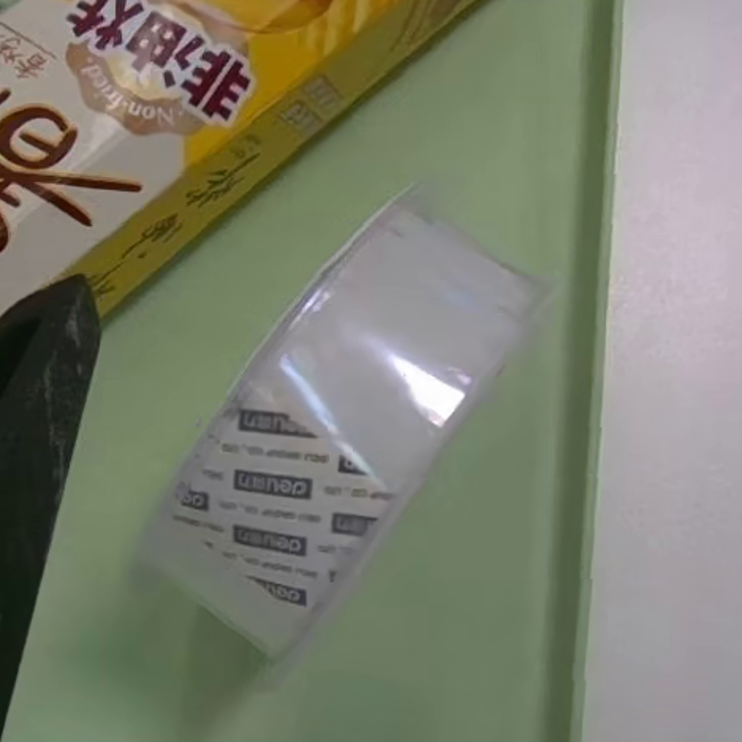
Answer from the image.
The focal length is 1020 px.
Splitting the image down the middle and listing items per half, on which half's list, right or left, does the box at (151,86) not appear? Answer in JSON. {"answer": "right"}
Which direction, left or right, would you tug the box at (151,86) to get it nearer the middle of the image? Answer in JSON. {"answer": "right"}
